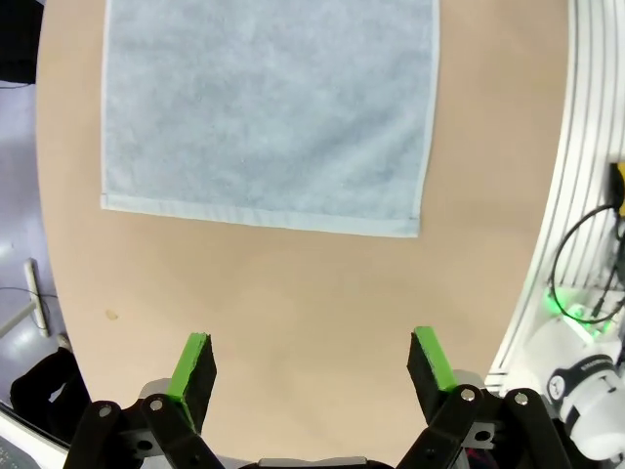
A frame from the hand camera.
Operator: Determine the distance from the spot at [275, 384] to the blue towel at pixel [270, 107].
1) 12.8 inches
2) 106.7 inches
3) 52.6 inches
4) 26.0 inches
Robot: 1
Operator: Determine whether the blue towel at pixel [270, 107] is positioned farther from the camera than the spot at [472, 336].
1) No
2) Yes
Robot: 1
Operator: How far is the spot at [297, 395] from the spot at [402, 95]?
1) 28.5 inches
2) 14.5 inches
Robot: 2
